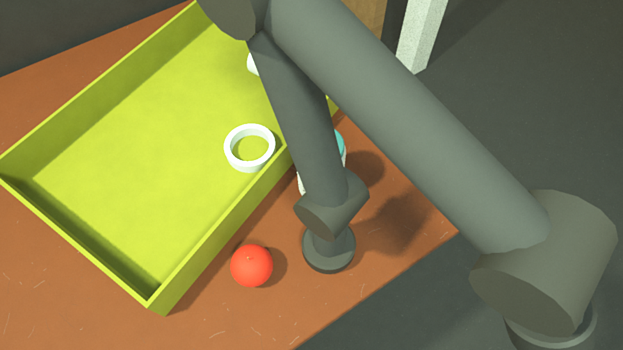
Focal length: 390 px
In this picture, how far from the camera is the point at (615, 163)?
181.4 cm
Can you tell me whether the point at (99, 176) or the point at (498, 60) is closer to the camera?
the point at (99, 176)
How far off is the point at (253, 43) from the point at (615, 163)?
208.7 cm
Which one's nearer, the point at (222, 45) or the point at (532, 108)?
the point at (222, 45)
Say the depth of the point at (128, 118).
81.1 cm
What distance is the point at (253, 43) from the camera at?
30.4 cm
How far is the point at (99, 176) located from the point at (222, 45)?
39.3 cm
